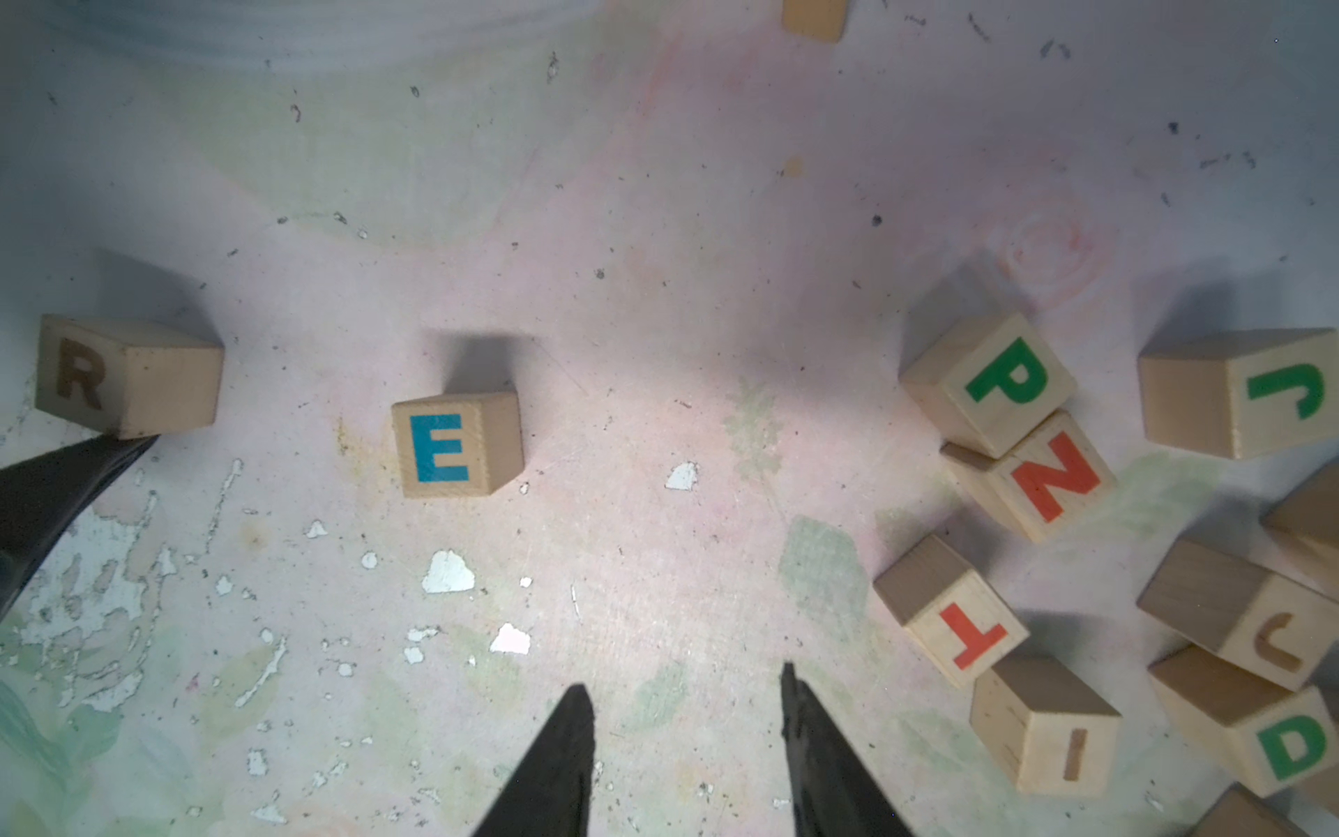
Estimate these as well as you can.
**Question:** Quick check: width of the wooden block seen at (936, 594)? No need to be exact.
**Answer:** approximately 1 in

